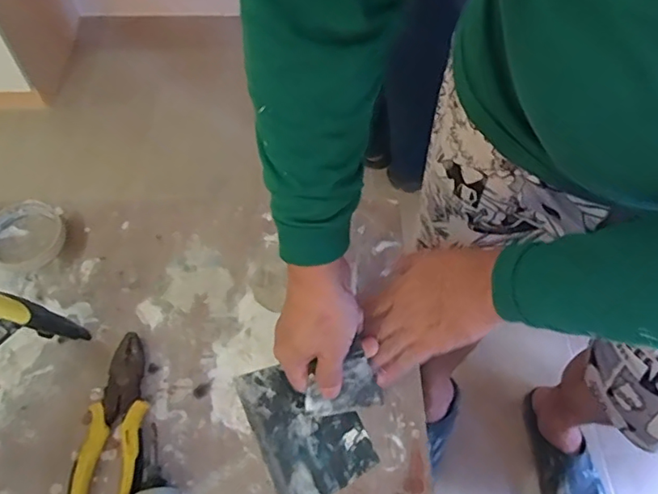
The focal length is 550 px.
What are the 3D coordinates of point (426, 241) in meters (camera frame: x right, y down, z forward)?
(0.127, -0.007, 0.714)

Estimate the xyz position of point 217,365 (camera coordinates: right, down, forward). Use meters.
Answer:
(-0.113, 0.120, 0.562)

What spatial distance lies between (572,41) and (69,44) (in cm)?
168.8

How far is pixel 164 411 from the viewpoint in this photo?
0.535 metres

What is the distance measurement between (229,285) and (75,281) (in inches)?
6.68

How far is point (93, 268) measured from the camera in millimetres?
613

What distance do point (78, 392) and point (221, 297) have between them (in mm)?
167

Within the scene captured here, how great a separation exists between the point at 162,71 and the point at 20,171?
52.7cm

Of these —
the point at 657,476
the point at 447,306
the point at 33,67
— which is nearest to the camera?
the point at 447,306

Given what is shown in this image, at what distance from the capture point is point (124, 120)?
1659mm

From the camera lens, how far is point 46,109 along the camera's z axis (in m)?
1.558

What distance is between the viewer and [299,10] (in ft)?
1.054

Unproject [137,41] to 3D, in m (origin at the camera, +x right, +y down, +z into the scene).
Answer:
(-0.599, -0.644, 1.715)

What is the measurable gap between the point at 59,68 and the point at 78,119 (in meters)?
0.150

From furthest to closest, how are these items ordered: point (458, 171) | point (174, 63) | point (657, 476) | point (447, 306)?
point (174, 63)
point (657, 476)
point (458, 171)
point (447, 306)

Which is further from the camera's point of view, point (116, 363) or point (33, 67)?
point (33, 67)

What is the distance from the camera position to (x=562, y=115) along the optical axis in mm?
359

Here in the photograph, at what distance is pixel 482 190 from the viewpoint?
55.4 cm

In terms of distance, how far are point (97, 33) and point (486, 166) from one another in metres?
1.632

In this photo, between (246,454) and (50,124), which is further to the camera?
(50,124)

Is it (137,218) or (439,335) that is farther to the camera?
(137,218)

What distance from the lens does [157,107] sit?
5.598ft

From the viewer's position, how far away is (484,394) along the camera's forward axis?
1.189 m
